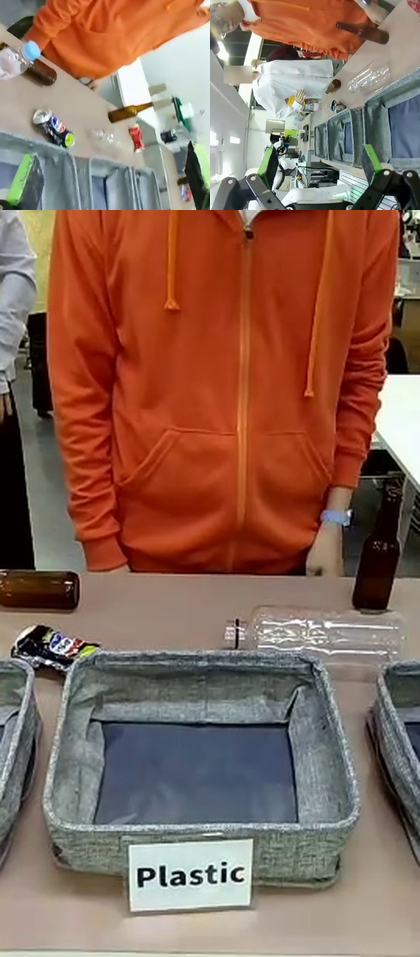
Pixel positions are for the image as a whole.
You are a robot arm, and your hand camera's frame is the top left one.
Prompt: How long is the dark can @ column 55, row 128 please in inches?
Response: About 5.3 in.

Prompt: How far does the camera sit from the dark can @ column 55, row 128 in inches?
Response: 26.4 in.

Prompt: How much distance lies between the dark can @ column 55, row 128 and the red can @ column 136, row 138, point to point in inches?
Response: Close to 27.3 in.

